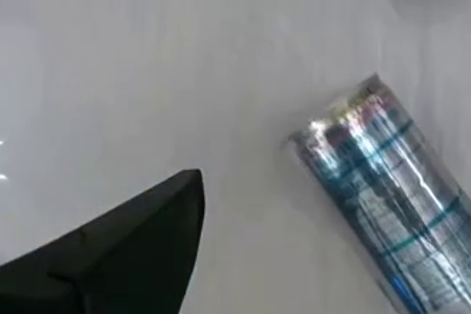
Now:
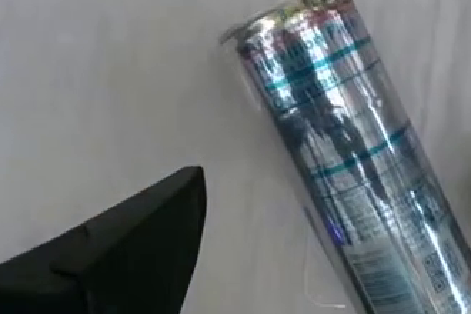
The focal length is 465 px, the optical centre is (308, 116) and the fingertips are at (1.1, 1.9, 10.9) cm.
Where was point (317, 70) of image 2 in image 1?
[370, 161]
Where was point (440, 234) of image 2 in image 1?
out of view
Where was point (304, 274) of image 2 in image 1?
out of view
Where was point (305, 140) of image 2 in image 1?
[369, 223]
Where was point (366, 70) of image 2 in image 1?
[413, 152]
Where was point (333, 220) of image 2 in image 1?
[406, 292]
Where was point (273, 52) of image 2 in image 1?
[328, 150]
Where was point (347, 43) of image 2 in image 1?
[393, 131]
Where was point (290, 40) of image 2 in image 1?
[342, 138]
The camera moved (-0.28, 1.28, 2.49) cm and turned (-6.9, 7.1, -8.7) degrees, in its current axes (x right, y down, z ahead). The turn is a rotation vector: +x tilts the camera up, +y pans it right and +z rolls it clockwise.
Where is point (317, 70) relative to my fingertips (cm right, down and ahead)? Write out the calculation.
In image 1: (370, 161)
Lens distortion: small
Without the rotation = (370, 161) rotated by (6.9, -7.1, 8.7) degrees = (309, 109)
Parallax in y = 109 - 70 = 39 px
Pixels from centre = 109 - 116 = -7 px
Depth = (focal length * move down - pixels from centre * move ahead) / parallax = (465 * 1.28 - (-7) * 2.49) / 39 = (595.2 - (-17.43)) / 39 = 612.63 / 39 = 15.7 cm
Right of the camera = (x - centre x) * depth / focal length = (317 - 308) * 15.7 / 465 = 0.3 cm
Down from the camera = (y - centre y) * depth / focal length = (70 - 116) * 15.7 / 465 = -1.6 cm
Offset = (right, down, depth) - fingertips = (0.3, -1.6, 15.7) - (1.1, 1.9, 10.9) = (-0.8, -3.5, 4.8) cm
Between the fingers? no
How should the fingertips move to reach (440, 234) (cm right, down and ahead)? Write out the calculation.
In image 1: out of view, so can't triangulate
Depth ~ 17.2 cm
Right of the camera = (x - centre x) * depth / focal length = (440 - 308) * 17.2 / 465 = 4.9 cm
Down from the camera = (y - centre y) * depth / focal length = (234 - 116) * 17.2 / 465 = 4.4 cm
Offset = (right, down, depth) - fingertips = (4.9, 4.4, 17.2) - (1.1, 1.9, 10.9) = (3.8, 2.5, 6.3) cm
Between the fingers? no
